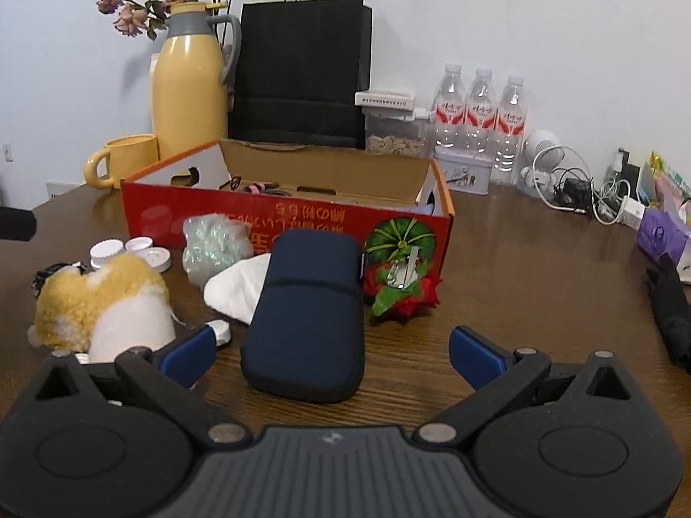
Which way should the wrist shift in the image, right or left, to go from hovering above the yellow-and-white plush toy to hovering above the red-green decoration?
Answer: right
Using pixel coordinates with the origin at the top-left corner, does the yellow-and-white plush toy have a larger x value than the red-green decoration?
Answer: no
If two balls were rolled at equal speed straight from the camera, one to the snack jar and one to the yellow-and-white plush toy, which object would be hit later, the yellow-and-white plush toy or the snack jar?
Answer: the snack jar
